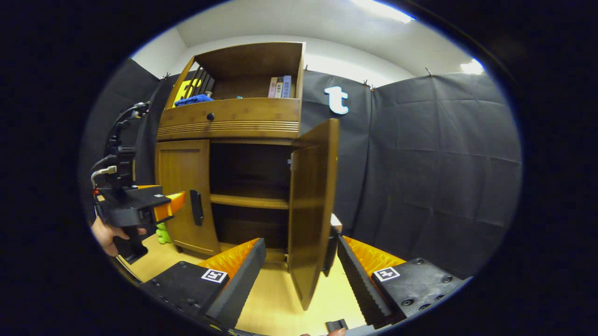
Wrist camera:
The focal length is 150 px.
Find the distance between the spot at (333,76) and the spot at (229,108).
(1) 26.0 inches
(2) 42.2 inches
(2) 42.2 inches
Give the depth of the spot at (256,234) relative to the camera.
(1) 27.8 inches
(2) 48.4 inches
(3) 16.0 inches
(1) 27.8 inches
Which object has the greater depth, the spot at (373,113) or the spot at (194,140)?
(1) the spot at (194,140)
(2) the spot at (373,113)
(2) the spot at (373,113)
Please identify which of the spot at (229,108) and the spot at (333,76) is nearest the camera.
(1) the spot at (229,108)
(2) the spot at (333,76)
(1) the spot at (229,108)
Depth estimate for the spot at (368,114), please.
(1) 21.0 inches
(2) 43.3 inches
(2) 43.3 inches
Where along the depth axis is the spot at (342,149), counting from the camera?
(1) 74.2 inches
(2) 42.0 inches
(2) 42.0 inches
